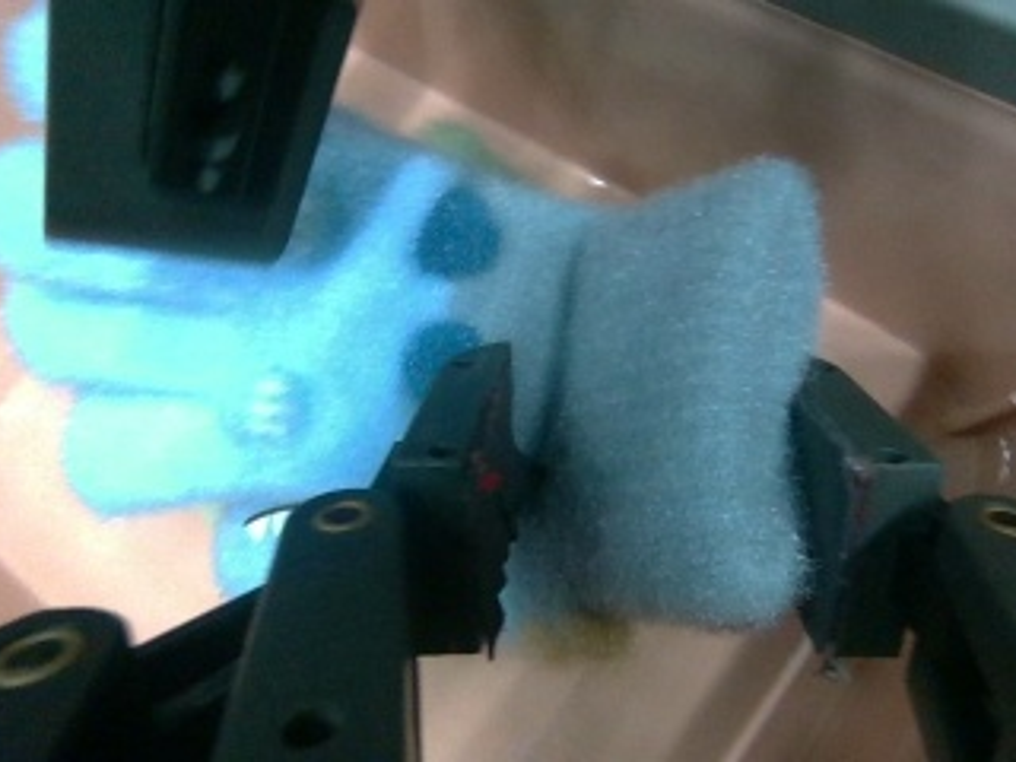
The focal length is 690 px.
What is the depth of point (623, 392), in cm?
9.3
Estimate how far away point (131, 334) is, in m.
0.095
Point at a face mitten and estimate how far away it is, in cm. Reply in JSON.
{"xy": [246, 373], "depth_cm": 10.0}
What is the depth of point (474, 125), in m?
0.185
